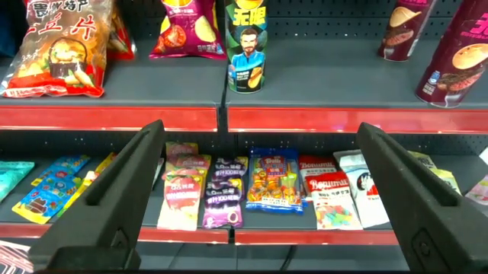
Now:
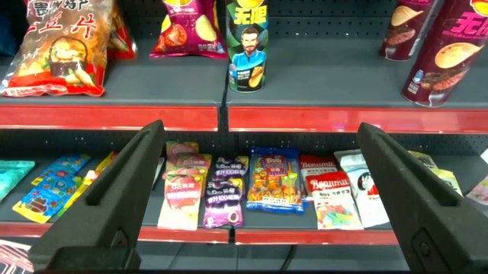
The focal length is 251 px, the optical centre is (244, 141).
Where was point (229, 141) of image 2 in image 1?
[228, 141]
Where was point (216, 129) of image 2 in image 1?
[215, 129]
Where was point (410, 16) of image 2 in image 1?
[408, 17]
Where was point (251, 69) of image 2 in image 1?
[250, 70]
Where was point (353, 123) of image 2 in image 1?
[353, 124]
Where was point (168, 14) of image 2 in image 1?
[168, 15]
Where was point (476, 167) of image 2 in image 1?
[474, 167]
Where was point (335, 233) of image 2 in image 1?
[335, 233]
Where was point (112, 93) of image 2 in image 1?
[111, 93]
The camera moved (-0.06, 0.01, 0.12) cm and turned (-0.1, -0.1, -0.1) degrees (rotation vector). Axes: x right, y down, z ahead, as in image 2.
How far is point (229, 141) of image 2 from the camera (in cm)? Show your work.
Match in image 1: (228, 141)
Lens distortion: small
With the camera's turn undone = (228, 141) rotated by (0.1, 0.1, 0.1) degrees = (228, 141)
Shift in x = 228 − 229 = -1 px, too small to triangulate
Depth ≈ 86.6 cm
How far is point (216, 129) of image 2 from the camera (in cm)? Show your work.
Match in image 1: (215, 129)
Lens distortion: small
With the camera's turn undone = (215, 129) rotated by (0.1, 0.1, 0.1) degrees = (215, 129)
Shift in x = 215 − 216 = -1 px, too small to triangulate
Depth ≈ 41.2 cm
